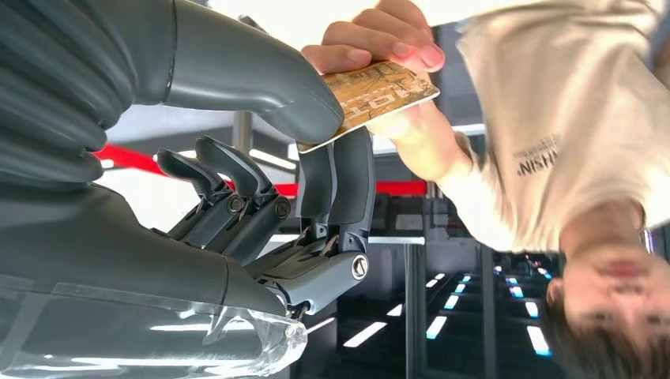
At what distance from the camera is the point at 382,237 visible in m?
0.892

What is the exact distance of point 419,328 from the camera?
3129mm

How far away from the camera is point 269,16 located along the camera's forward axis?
44.9 cm

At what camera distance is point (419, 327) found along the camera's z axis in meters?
3.131
